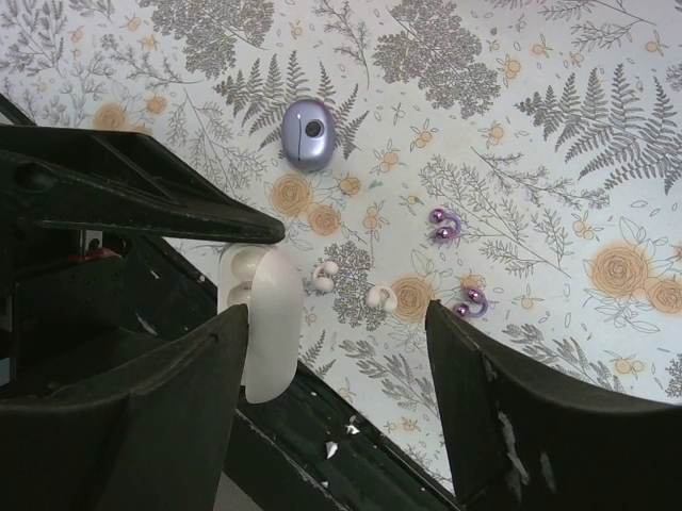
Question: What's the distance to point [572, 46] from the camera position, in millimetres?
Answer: Point [572, 46] sits about 355 millimetres away.

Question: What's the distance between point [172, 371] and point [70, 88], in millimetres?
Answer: They're about 488 millimetres apart.

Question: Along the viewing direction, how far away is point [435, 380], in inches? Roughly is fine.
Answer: I'd estimate 5 inches.

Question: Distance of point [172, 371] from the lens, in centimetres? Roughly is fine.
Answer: I'd say 9 centimetres.

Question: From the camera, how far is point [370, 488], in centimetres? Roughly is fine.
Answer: It's roughly 37 centimetres from the lens.

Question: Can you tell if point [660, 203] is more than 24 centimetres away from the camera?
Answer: Yep

